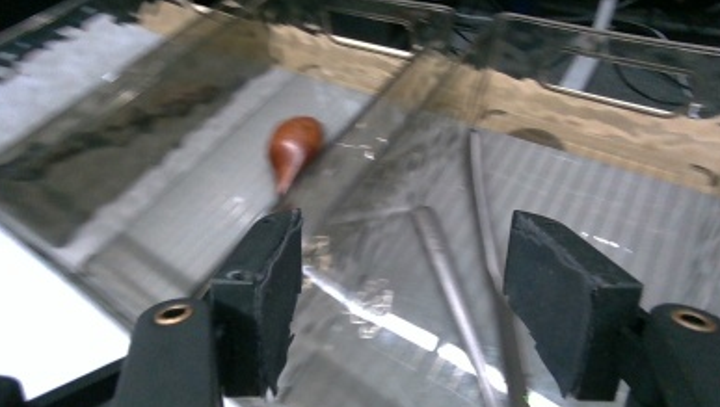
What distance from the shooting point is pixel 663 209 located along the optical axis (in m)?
0.237

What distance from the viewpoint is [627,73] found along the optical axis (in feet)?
0.769

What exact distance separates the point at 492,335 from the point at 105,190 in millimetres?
277

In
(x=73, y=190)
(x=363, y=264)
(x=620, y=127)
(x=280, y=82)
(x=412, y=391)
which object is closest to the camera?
(x=412, y=391)

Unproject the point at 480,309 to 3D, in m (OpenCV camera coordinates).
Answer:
(0.065, 0.057, 0.215)

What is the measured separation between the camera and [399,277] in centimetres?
23.2

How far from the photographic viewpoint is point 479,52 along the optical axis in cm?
25.6

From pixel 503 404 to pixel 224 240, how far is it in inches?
7.50

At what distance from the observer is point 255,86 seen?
0.360 m

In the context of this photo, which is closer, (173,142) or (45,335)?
(45,335)

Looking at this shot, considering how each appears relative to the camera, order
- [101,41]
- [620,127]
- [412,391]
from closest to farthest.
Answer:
[412,391], [620,127], [101,41]

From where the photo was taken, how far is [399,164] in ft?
0.721

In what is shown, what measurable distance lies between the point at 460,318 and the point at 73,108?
0.886 ft

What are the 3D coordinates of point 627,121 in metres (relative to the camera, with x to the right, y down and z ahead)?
(0.168, -0.052, 0.251)

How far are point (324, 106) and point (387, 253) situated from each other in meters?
0.158

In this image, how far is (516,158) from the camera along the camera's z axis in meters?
0.277

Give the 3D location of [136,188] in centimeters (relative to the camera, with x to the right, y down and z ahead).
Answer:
(-16.8, -1.1, 30.5)

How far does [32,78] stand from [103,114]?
0.161 m

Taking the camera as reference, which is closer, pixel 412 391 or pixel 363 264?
pixel 412 391

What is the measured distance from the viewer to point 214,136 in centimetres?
33.3

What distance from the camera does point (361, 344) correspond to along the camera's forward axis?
21.2 centimetres

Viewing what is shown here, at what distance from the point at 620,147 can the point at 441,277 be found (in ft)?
0.490
